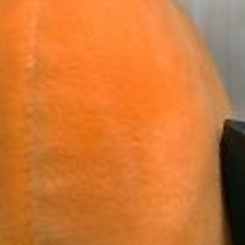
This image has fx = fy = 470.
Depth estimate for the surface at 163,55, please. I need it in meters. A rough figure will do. I'd estimate 0.09 m.
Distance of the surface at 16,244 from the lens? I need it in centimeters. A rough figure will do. Its depth is about 7 cm.
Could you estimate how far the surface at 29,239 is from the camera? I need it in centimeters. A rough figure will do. 7 cm or so.
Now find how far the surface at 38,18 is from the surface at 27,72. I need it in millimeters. Approximately 11 mm.
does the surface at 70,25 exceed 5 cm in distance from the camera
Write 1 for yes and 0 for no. 1
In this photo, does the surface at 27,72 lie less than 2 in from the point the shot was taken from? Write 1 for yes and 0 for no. 0
